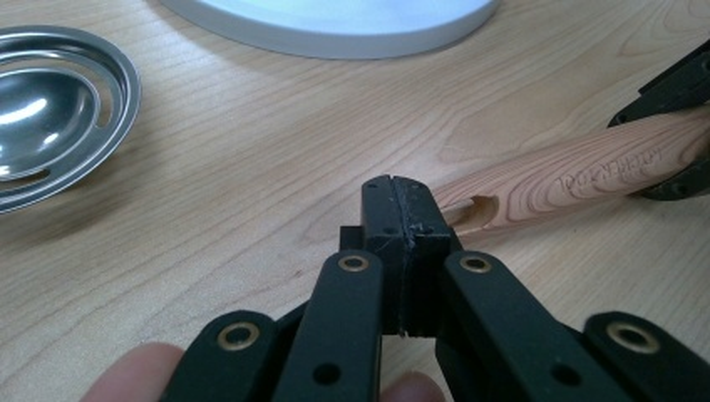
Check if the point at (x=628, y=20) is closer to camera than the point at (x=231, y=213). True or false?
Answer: false
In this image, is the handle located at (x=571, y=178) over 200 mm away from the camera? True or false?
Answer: false
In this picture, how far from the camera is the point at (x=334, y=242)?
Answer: Around 114 mm.
